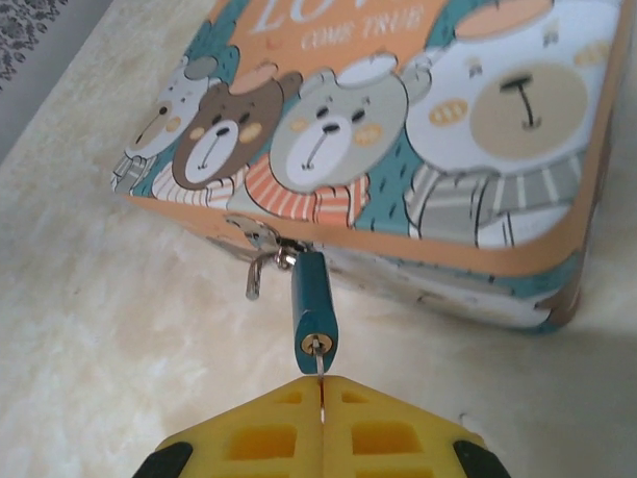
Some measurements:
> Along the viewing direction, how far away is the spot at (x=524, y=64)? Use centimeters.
The spot at (x=524, y=64) sits about 9.2 cm away.
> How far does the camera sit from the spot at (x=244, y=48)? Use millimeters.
166 mm or so.
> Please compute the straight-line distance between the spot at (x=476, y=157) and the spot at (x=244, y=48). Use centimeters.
Somewhere around 11.8 cm.
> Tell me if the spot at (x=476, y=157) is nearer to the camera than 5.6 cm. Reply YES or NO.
NO
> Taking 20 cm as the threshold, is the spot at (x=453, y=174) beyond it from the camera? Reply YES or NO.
NO
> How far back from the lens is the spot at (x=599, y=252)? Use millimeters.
I'd say 133 mm.
